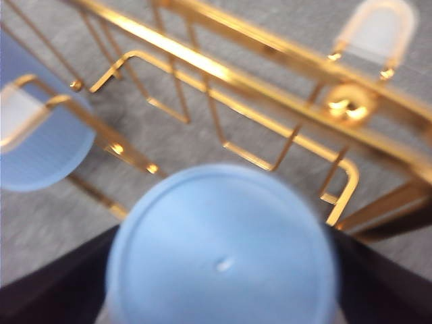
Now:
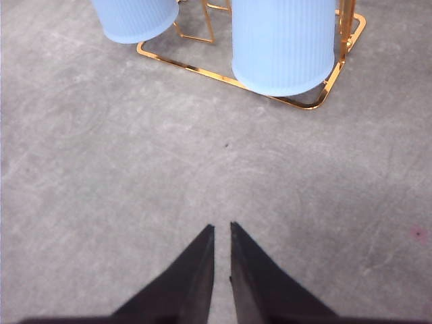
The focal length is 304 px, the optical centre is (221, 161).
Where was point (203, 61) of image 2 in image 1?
[130, 199]
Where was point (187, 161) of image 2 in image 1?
out of view
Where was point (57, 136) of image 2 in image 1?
out of view
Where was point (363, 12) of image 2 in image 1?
[356, 159]
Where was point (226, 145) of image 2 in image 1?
out of view
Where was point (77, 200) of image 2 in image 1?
out of view
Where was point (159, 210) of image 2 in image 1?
out of view
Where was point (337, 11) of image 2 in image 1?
[322, 150]
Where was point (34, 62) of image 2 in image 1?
out of view
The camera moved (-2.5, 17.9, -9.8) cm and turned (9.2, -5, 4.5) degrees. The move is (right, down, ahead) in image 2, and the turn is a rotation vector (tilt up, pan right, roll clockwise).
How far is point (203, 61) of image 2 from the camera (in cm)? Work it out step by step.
Match in image 1: (130, 199)
Lens distortion: small
With the camera's turn undone = (130, 199) rotated by (-9.2, 5, -4.5) degrees = (161, 255)
Shift in y = 255 − 61 = 194 px
Pixels from centre = 255 − 161 = 94 px
Depth = (focal length × move down − pixels from centre × move ahead) ÷ shift = (304 × 17.9 − 94 × (-9.8)) ÷ 194 = (5441.6 − (-921.2)) ÷ 194 = 6362.8 ÷ 194 = 32.8 cm
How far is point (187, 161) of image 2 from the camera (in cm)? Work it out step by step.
Match in image 1: out of view, so can't triangulate
Depth by eye ≈ 27.4 cm
